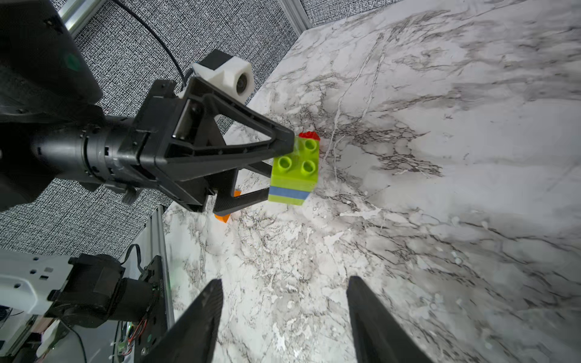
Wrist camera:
Does the camera see point (61, 279) from a shorter distance than point (53, 104)?
no

What's the straight distance from the lime-blue-lime stem at pixel (294, 171) over to point (483, 12)? A rough figure will do.
The distance is about 36 centimeters.

Need depth of the lime-blue-lime stem at pixel (294, 171) from the camera. A rough figure will do.
Estimated at 14 centimeters.

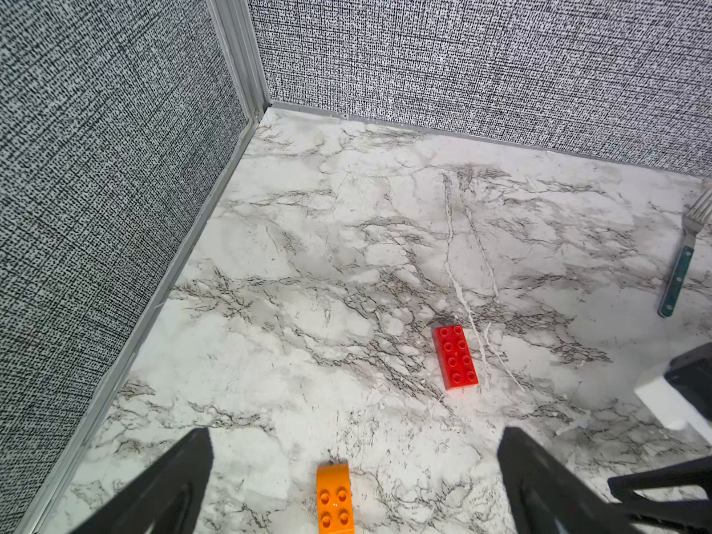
Does the camera see the orange brick at pixel (334, 499) from a shorter distance than point (304, 355)?
yes

What's the straight distance from point (675, 217) over to the orange brick at pixel (334, 499)? A rough figure will do.
The distance is about 57 centimeters.

Need depth of point (338, 51) from the camera. A rough figure will do.
Estimated at 49 centimeters.

